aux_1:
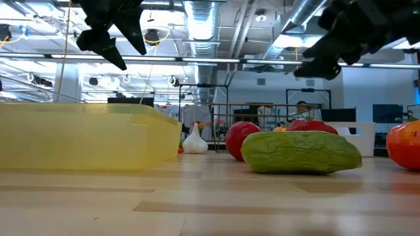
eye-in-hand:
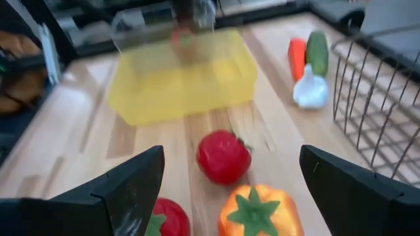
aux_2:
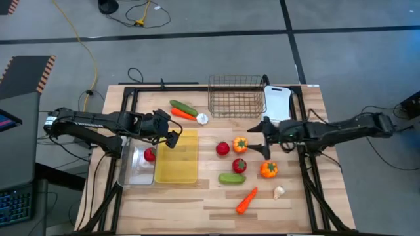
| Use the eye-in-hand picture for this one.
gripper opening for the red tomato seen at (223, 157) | 0.064 meters |
